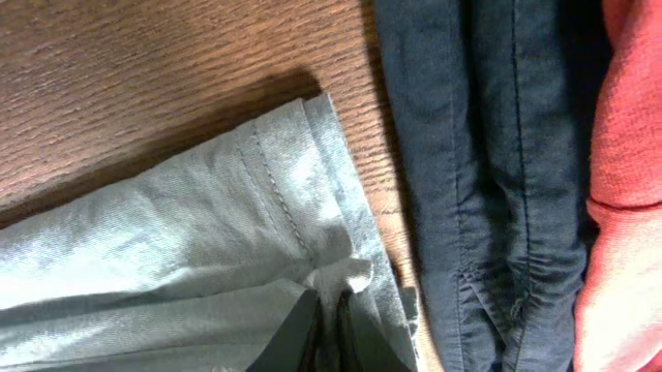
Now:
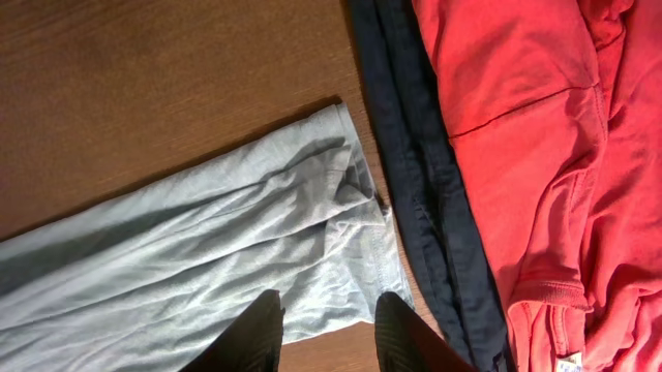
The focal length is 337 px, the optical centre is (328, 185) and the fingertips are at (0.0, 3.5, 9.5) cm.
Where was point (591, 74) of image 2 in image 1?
out of view
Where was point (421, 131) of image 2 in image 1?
[519, 170]
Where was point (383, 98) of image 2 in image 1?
[426, 76]
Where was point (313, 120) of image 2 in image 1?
[246, 143]
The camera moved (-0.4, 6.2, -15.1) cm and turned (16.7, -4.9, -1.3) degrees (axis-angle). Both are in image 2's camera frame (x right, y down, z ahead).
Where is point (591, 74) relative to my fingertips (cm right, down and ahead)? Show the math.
Same point in image 1: out of view, so can't triangulate
Estimated depth ≈ 20.6 cm
Right of the camera ≈ 16.3 cm
Down from the camera ≈ -6.8 cm
From the fingertips = (right, down, depth) - fingertips = (16.3, -6.8, 20.6) - (0.0, 3.5, 9.5) = (16.3, -10.3, 11.1) cm
If I closed now, would that point be between the fingertips? no
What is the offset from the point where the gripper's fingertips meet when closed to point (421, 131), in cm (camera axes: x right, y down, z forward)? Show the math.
Same point in image 1: (519, 170)
Lens distortion: small
Without the rotation = (519, 170) rotated by (-16.7, 4.9, 1.3) degrees = (566, 277)
Parallax in y = 277 - 131 = 146 px
Pixels from centre = 277 - 185 = 92 px
Depth = (focal length × move down - pixels from centre × move ahead) / parallax = (337 × 6.2 - 92 × (-15.1)) / 146 = (2089.4 - (-1389.2)) / 146 = 3478.6 / 146 = 23.8 cm
Right of the camera = (x - centre x) × depth / focal length = (421 - 328) × 23.8 / 337 = 6.6 cm
Down from the camera = (y - centre y) × depth / focal length = (131 - 185) × 23.8 / 337 = -3.8 cm
From the fingertips = (right, down, depth) - fingertips = (6.6, -3.8, 23.8) - (0.0, 3.5, 9.5) = (6.6, -7.3, 14.3) cm
If I closed now, would that point be between the fingertips? no
